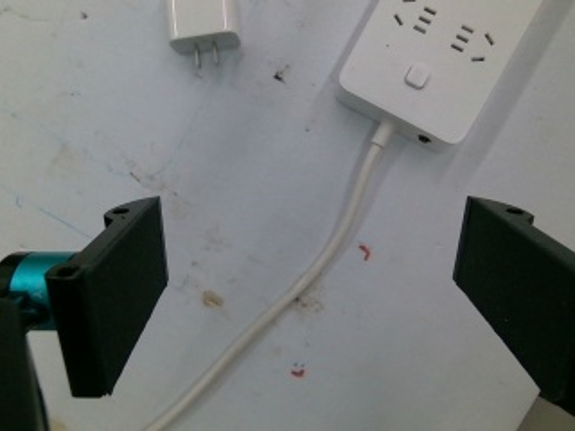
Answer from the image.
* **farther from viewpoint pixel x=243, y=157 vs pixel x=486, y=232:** pixel x=243, y=157
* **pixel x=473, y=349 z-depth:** 26.2 cm
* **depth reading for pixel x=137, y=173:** 27.9 cm
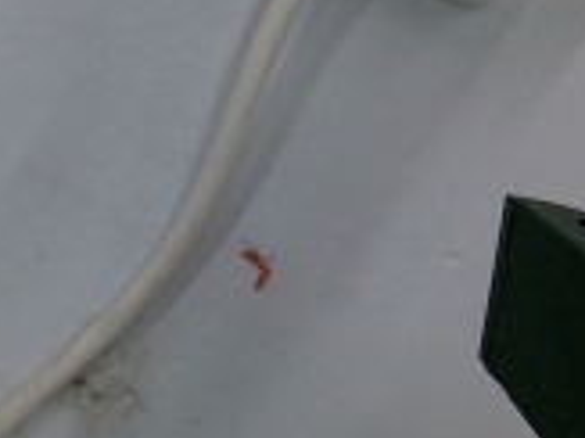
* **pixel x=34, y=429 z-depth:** 20.1 cm
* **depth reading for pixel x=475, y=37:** 20.4 cm
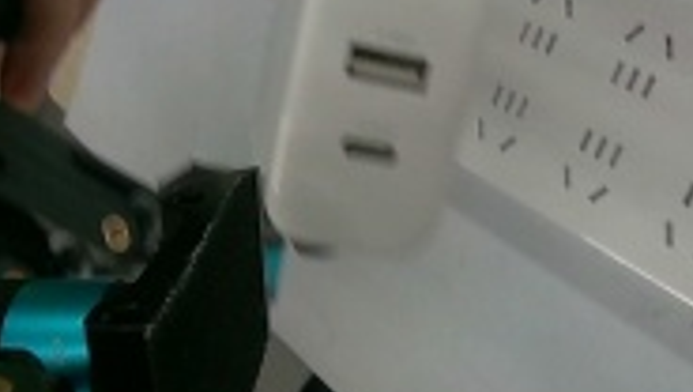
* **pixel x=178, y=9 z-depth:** 50.3 cm
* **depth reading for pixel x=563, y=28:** 28.7 cm
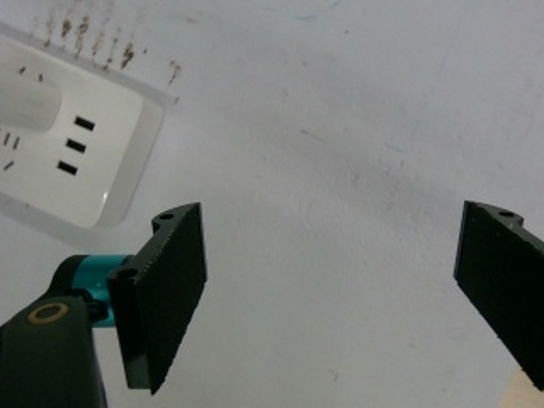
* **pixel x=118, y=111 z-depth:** 21.8 cm
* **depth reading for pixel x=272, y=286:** 24.2 cm
